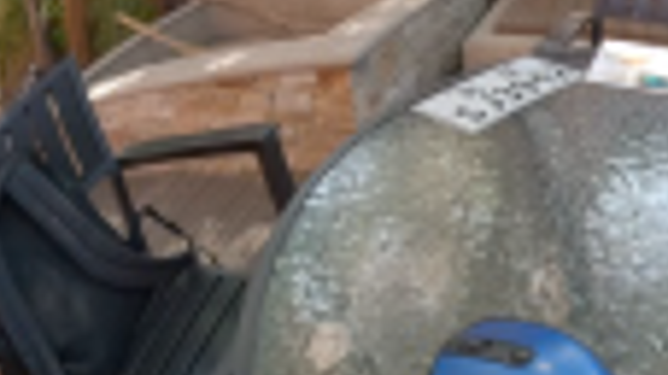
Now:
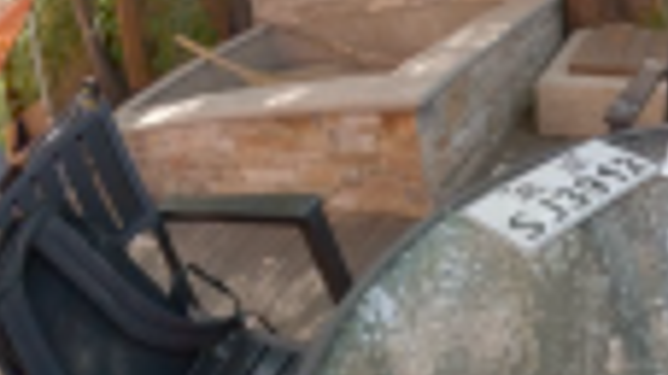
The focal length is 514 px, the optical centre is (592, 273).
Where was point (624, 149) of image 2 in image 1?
[552, 62]
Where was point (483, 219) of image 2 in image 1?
[430, 111]
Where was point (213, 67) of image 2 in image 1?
[151, 43]
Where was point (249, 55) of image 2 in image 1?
[184, 30]
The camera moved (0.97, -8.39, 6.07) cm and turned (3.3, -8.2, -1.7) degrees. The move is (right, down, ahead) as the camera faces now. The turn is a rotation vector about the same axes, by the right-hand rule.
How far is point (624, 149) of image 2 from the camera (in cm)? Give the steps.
Same point in image 1: (552, 62)
Lens distortion: too large to triangulate
Depth by eye ≈ 51.9 cm
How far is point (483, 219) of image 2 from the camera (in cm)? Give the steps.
Same point in image 1: (430, 111)
Lens distortion: too large to triangulate
Depth by eye ≈ 42.5 cm
